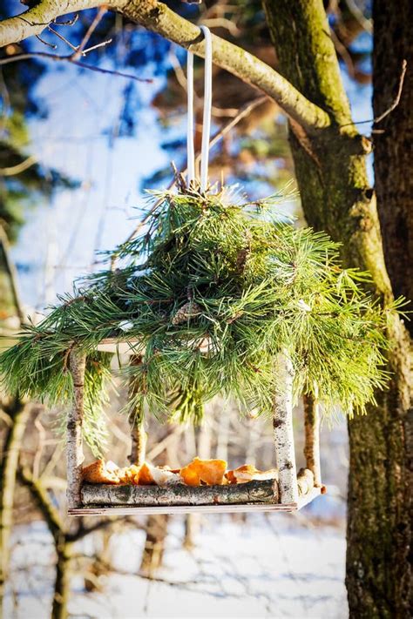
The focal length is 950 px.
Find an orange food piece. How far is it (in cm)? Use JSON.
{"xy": [250, 474], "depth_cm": 114.0}
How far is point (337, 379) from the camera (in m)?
1.18
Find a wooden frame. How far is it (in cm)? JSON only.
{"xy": [201, 494], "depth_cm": 109.1}
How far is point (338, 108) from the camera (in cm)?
148.6
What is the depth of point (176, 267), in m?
1.18
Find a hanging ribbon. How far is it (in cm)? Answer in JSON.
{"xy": [206, 113], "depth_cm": 124.5}
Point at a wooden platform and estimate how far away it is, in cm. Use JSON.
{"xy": [195, 508], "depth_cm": 108.1}
